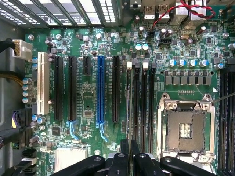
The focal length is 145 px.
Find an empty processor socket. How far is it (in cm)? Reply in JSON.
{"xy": [185, 128], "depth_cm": 19.7}
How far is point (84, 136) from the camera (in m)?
0.208
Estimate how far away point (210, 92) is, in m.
0.194
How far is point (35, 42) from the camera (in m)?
0.210
